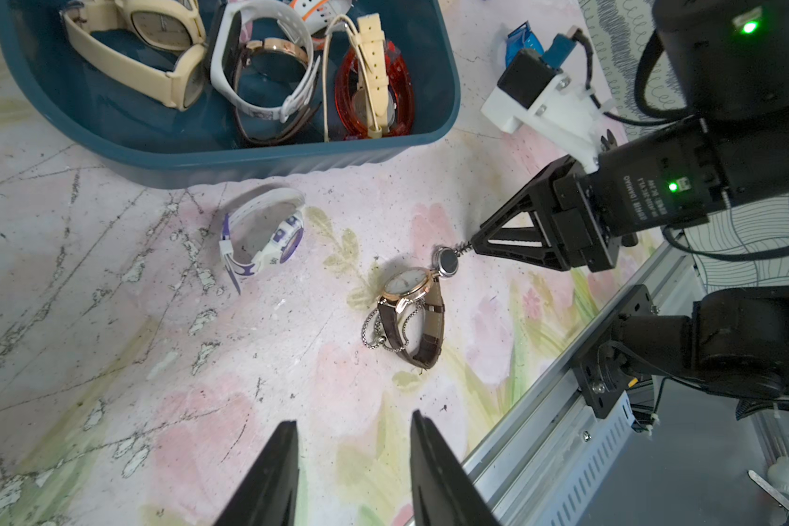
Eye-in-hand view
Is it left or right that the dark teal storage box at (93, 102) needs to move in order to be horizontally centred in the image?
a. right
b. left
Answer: a. right
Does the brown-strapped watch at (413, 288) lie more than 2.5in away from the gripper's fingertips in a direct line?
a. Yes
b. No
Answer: a. Yes
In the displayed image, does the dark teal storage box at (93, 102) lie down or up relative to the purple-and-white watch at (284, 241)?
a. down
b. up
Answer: b. up
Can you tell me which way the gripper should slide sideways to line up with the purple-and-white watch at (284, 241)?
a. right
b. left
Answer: b. left
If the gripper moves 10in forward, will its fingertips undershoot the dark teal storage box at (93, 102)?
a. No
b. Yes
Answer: a. No
